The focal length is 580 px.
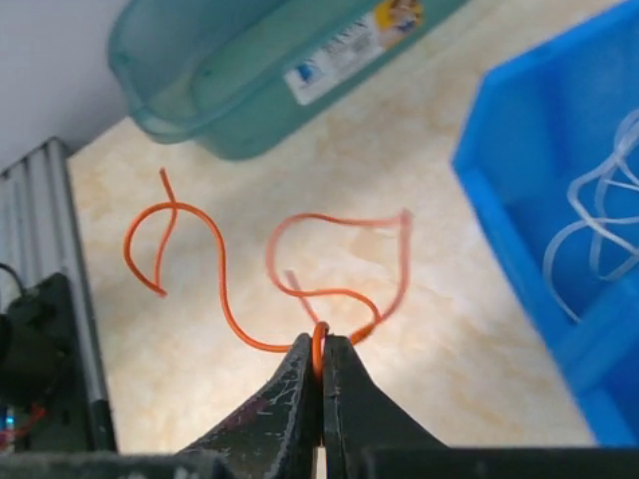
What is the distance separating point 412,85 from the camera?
49.4 centimetres

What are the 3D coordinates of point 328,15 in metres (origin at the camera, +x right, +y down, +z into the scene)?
(0.009, -0.224, 0.592)

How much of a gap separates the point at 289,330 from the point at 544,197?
0.202 m

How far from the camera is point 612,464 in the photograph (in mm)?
32

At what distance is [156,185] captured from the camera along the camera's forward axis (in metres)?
0.576

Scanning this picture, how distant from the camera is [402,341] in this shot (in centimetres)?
38.3

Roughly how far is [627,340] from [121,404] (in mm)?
375

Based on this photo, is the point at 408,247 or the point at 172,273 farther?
the point at 172,273

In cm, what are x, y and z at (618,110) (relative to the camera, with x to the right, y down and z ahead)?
(18.2, -7.8, 34.8)

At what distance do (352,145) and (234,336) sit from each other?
0.603 feet

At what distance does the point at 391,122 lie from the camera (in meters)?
0.483

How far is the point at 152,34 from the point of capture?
0.608 meters

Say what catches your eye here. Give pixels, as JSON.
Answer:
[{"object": "curly red-orange strand", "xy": [222, 281]}]

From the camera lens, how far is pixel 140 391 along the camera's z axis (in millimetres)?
459

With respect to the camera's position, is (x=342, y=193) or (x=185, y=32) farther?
(x=185, y=32)

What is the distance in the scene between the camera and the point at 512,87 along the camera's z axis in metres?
0.316

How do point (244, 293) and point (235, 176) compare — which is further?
point (235, 176)

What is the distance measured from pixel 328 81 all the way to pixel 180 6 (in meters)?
0.229
